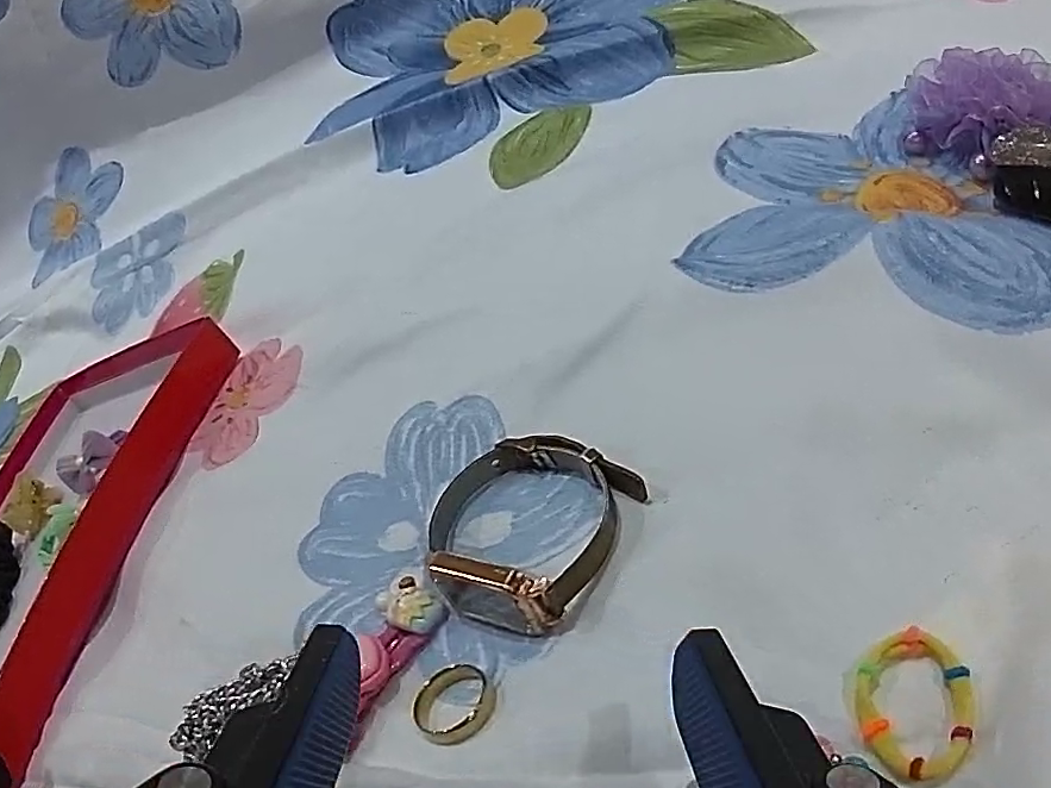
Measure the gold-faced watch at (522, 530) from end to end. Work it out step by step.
Physical size ≈ 6.1 cm
Edges: (465, 617), (580, 443)
Size in pixels = √((580 − 465)² + (617 − 443)²) = 209 px
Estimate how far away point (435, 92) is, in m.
0.44
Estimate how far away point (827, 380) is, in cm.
19.3
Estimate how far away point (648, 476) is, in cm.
20.6
